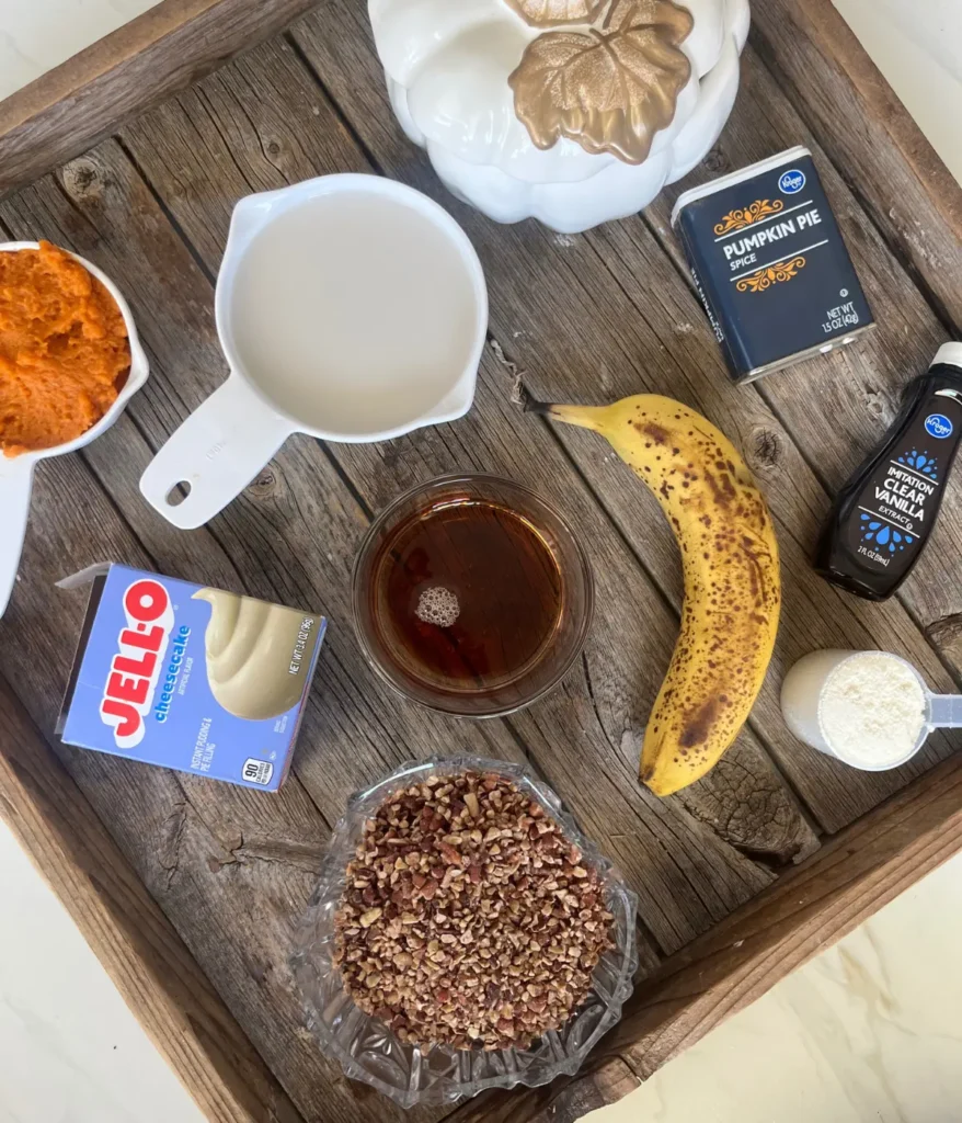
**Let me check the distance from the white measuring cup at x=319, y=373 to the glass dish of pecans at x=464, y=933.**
Roughly 21.2 centimetres.

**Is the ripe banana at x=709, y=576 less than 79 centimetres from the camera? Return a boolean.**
True

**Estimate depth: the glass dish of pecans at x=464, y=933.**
Roughly 47.5 centimetres.

